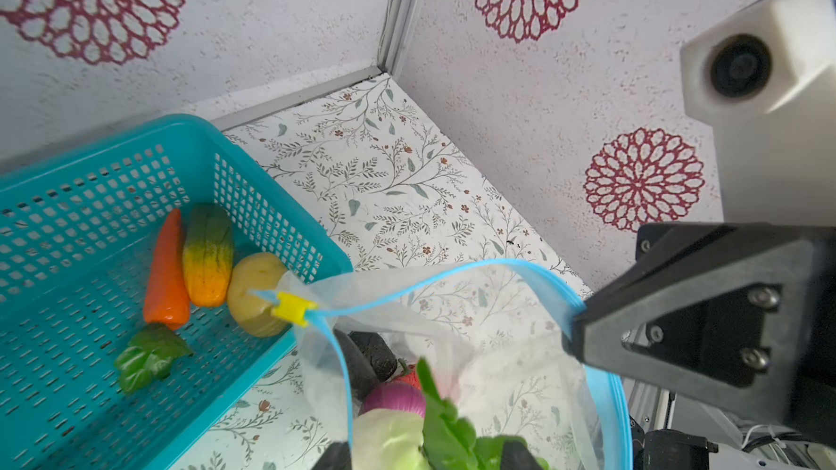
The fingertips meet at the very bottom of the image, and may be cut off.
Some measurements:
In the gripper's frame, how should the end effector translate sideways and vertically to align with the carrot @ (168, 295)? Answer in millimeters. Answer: The alignment correction needed for the carrot @ (168, 295) in the gripper's own frame is 266 millimeters to the left and 76 millimeters down.
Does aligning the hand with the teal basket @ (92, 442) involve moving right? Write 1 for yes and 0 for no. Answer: 0
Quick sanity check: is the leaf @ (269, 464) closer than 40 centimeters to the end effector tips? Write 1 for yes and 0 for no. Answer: 1
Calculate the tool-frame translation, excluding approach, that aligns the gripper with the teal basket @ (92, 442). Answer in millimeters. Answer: Shift 309 millimeters to the left and 174 millimeters down.
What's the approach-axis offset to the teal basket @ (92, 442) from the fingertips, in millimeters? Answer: Looks like 141 millimeters.
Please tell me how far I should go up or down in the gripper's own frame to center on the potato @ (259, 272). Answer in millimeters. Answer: The up/down move of the end effector in its own frame that lines it up with the potato @ (259, 272) is 68 millimeters down.
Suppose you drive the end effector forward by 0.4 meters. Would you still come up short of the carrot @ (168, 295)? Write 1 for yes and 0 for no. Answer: 0
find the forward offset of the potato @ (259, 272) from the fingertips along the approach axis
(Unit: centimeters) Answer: About 26.6 centimeters, forward only.
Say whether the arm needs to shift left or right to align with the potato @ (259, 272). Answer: Looks like left.
